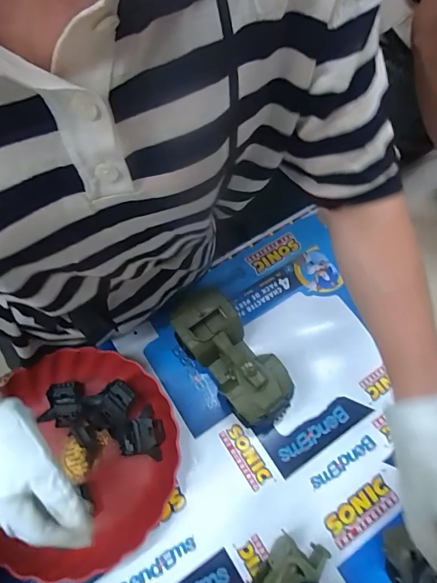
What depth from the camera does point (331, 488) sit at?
19.39 inches

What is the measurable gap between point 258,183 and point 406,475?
279 millimetres

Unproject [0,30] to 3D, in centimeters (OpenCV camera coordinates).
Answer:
(-9.1, -10.8, 16.3)

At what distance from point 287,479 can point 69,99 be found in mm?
473

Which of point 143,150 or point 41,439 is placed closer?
point 143,150

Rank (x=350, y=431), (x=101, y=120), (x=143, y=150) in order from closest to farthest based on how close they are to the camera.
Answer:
1. (x=101, y=120)
2. (x=143, y=150)
3. (x=350, y=431)

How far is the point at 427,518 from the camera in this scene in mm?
306

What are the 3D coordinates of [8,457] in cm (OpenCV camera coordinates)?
(-17.7, 14.0, 33.1)

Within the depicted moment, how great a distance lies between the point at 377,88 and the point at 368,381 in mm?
389

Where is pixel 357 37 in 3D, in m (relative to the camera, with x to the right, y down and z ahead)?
(0.086, -0.157, 0.244)

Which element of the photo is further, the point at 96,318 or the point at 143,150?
the point at 96,318

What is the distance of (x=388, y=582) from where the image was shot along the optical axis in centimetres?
45.5

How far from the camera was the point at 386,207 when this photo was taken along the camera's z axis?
33.8cm

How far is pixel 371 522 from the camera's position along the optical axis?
47.7 centimetres

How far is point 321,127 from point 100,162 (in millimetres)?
163

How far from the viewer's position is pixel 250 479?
49.0cm

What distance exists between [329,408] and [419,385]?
0.733ft

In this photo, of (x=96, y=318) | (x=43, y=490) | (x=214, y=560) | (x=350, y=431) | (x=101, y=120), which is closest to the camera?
(x=101, y=120)

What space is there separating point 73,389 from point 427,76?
55.9 cm

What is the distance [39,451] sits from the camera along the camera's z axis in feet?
1.105

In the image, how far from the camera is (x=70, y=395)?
1.678ft

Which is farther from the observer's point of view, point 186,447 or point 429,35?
point 186,447

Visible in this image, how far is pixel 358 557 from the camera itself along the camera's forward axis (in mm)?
466
